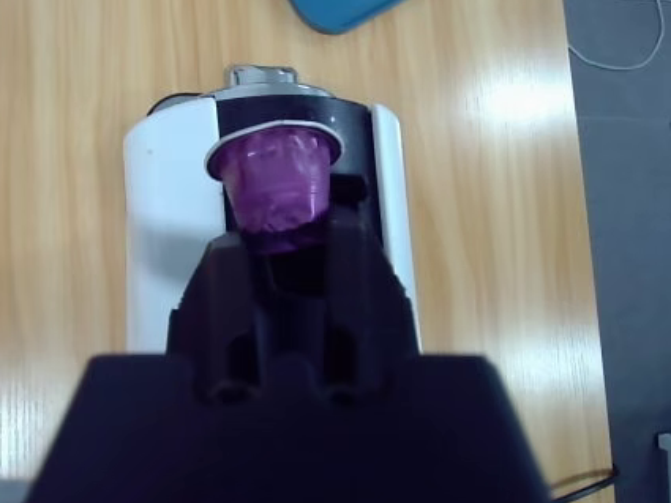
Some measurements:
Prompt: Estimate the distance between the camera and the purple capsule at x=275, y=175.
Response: around 0.108 m

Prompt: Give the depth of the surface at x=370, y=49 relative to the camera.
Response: around 0.392 m

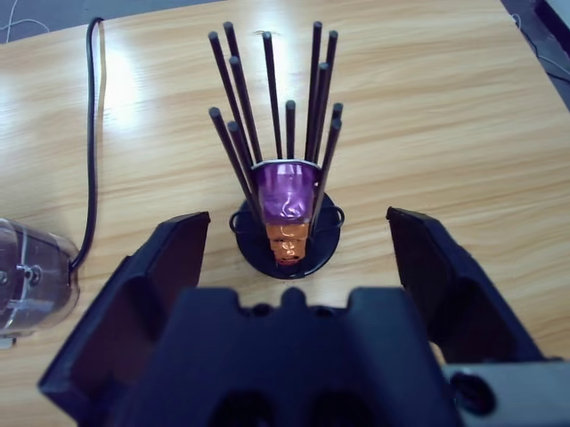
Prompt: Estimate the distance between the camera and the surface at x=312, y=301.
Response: around 0.263 m

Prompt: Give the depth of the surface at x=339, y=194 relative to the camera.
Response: around 0.297 m

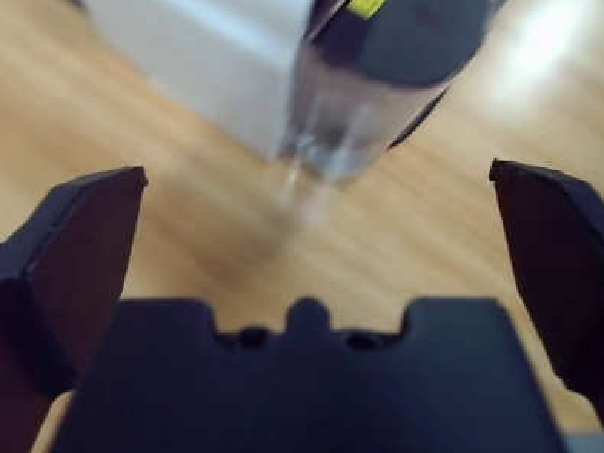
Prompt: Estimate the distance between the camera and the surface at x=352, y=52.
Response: around 0.207 m

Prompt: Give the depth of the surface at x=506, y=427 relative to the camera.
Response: around 0.047 m

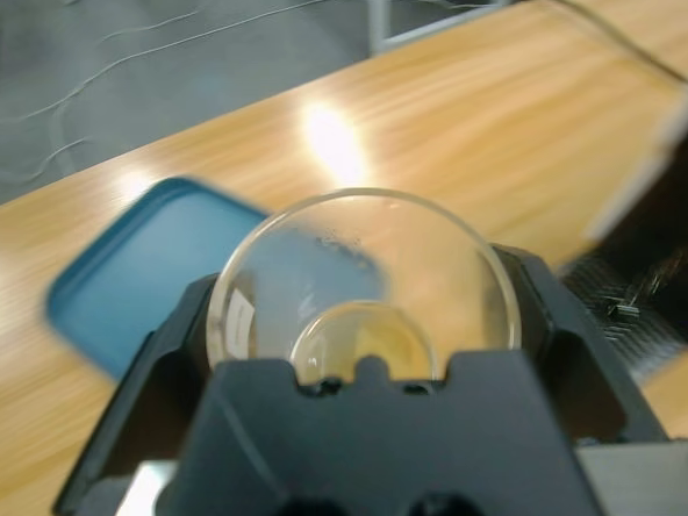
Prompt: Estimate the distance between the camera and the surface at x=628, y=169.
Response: around 0.300 m

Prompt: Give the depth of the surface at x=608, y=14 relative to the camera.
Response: around 0.428 m

